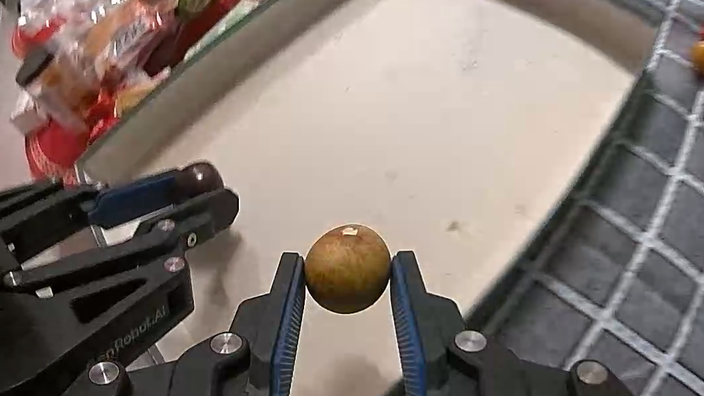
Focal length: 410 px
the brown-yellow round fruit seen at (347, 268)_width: 0.9 in
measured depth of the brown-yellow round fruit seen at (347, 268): 4.3 in
